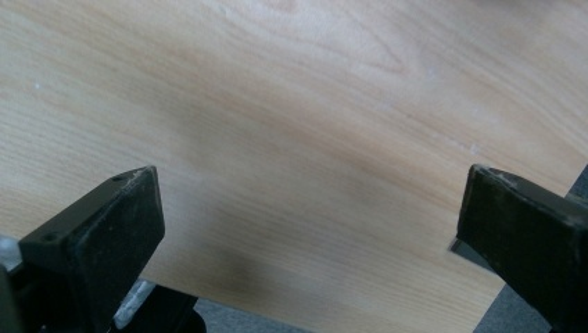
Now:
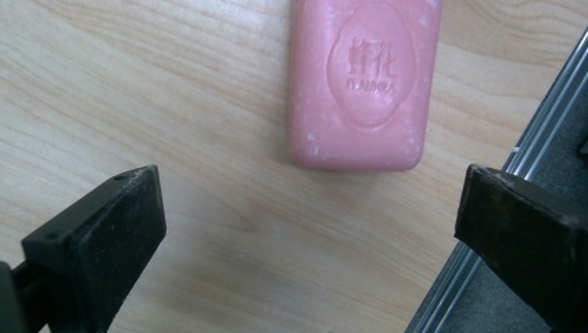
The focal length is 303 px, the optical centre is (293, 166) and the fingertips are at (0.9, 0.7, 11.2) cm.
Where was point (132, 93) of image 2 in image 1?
out of view
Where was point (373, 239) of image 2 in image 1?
[537, 89]
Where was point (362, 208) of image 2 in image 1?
[530, 47]
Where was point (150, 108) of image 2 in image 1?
out of view
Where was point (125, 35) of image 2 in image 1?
out of view
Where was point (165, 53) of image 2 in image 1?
out of view
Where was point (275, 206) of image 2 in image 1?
[430, 39]
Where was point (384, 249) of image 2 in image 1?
[548, 103]
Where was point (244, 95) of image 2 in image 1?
out of view
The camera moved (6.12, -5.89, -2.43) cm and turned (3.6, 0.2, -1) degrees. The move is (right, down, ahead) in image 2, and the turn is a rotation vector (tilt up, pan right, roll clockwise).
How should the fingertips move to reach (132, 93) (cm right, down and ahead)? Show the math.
Same point in image 1: out of view, so can't triangulate
Estimated depth ≈ 12.4 cm
Right of the camera = (x - centre x) · depth / focal length = (132 - 293) · 12.4 / 303 = -6.6 cm
Down from the camera = (y - centre y) · depth / focal length = (93 - 166) · 12.4 / 303 = -3.0 cm
From the fingertips = (right, down, depth) - fingertips = (-6.6, -3.0, 12.4) - (0.9, 0.7, 11.2) = (-7.5, -3.7, 1.2) cm
Would closing now pinch that exact spot? no
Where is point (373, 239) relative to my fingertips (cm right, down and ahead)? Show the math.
Same point in image 1: (537, 89)
Lens distortion: small
Without the rotation = (537, 89) rotated by (-3.6, -0.2, 1) degrees = (533, 113)
Shift in x = 533 - 373 = 160 px
Pixels from centre = 533 - 293 = 240 px
Depth = (focal length · move right - pixels from centre · move ahead) / shift = (303 · 6.12 - 240 · (-2.43)) / 160 = (1854.36 - (-583.2)) / 160 = 2437.56 / 160 = 15.2 cm
Right of the camera = (x - centre x) · depth / focal length = (373 - 293) · 15.2 / 303 = 4.0 cm
Down from the camera = (y - centre y) · depth / focal length = (239 - 166) · 15.2 / 303 = 3.7 cm
From the fingertips = (right, down, depth) - fingertips = (4.0, 3.7, 15.2) - (0.9, 0.7, 11.2) = (3.1, 3.0, 4.0) cm
Would closing now pinch that exact spot? no
